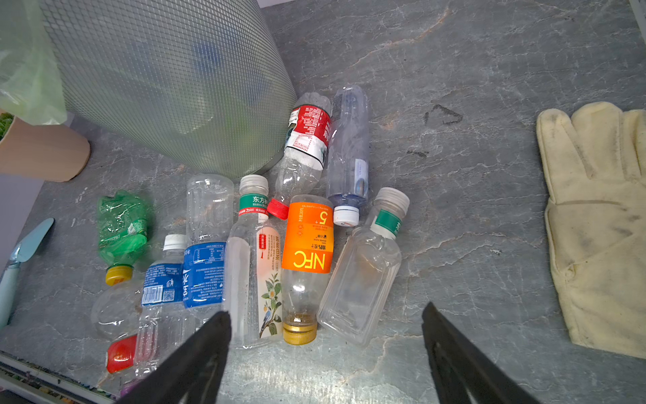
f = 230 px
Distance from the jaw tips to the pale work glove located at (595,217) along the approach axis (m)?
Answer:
0.131 m ahead.
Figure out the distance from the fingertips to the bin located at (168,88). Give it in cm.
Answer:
approx 22.5 cm
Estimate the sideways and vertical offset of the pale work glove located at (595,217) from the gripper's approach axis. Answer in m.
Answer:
You'd move 0.275 m to the right and 0.035 m down.
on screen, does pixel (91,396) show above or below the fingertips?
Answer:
Pixel (91,396) appears below the fingertips in the picture.
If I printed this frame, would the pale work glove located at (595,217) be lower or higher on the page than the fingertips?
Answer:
In the frame, the pale work glove located at (595,217) appears higher than the fingertips.
